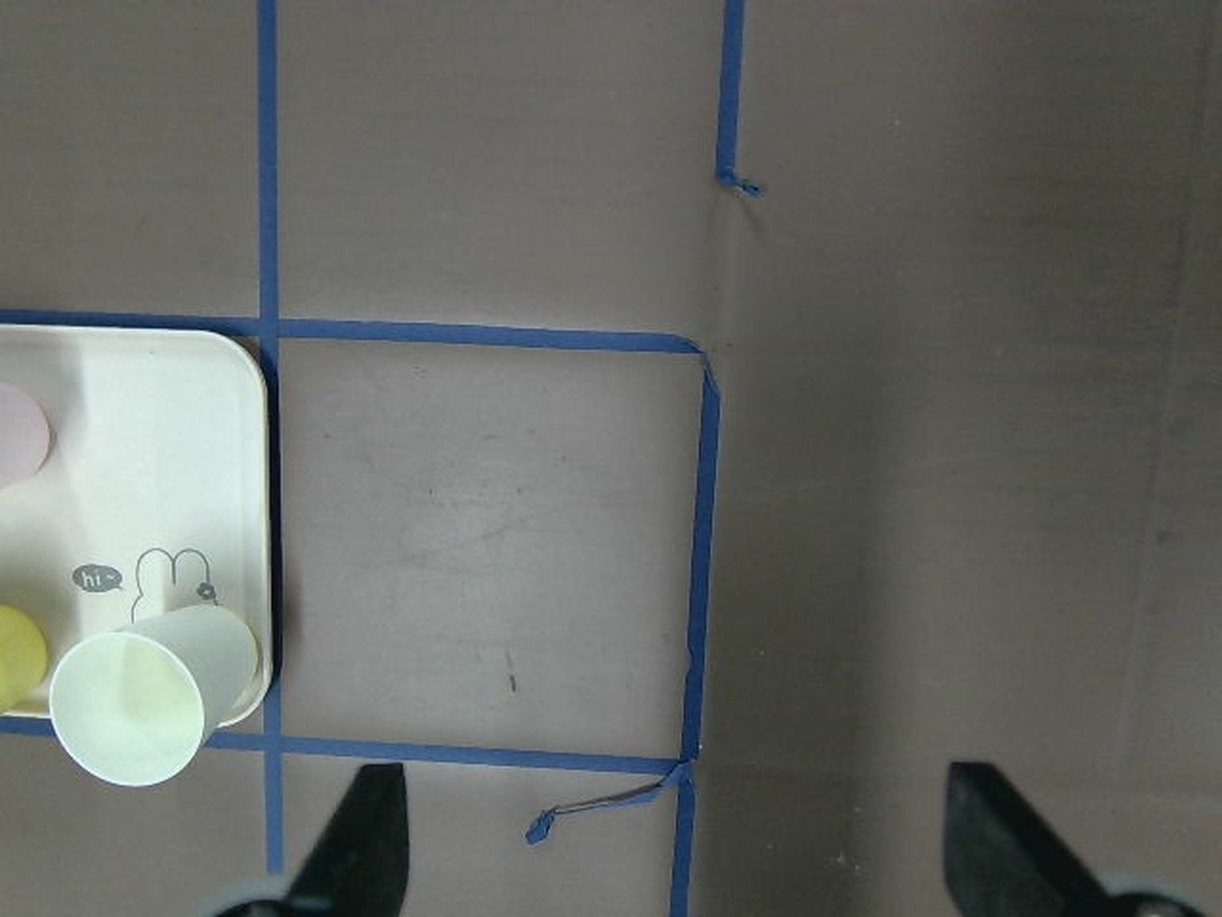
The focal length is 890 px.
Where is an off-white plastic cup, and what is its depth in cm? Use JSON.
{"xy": [142, 692], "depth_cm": 47.8}
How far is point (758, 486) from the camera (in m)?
0.479
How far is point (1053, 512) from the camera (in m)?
0.475
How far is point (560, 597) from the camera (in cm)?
49.2
